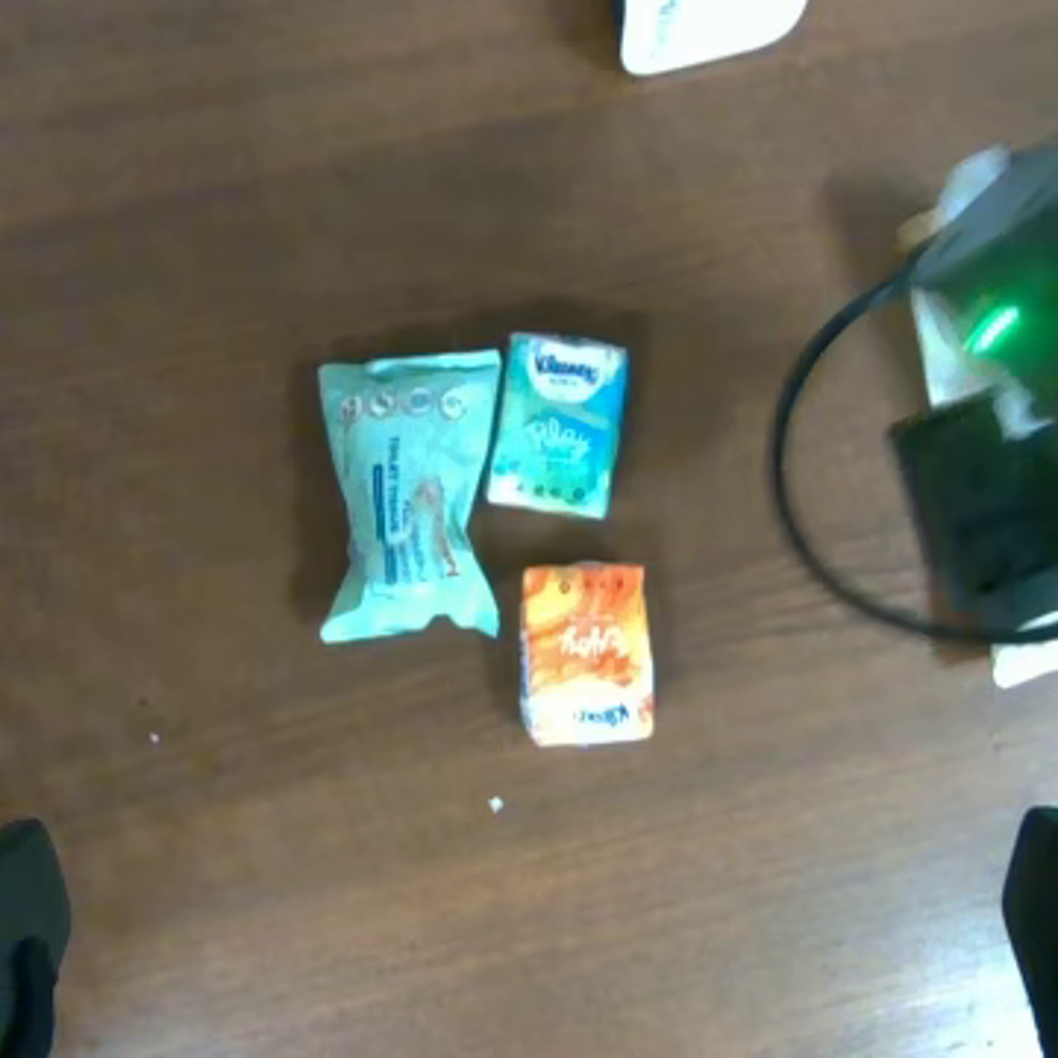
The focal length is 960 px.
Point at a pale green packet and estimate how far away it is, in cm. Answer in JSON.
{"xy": [407, 407], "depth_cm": 39.6}
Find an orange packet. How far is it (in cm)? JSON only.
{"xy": [583, 601], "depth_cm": 40.7}
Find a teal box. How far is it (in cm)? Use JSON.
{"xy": [562, 392], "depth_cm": 41.2}
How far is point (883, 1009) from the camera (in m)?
0.429
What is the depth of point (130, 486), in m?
0.425
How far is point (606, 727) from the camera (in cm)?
40.5
